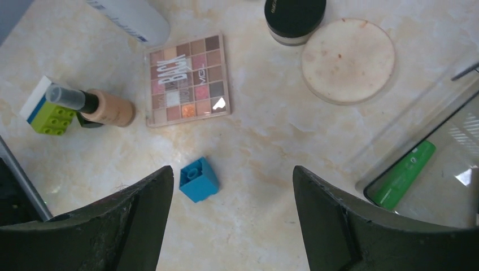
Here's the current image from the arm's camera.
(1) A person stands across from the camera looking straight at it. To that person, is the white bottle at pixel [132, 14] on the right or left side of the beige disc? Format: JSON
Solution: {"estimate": "right"}
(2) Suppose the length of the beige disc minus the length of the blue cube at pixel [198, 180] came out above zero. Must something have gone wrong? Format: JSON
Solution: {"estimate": "no"}
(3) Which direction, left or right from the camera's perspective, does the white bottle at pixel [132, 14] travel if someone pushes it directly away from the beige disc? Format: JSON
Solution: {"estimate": "left"}
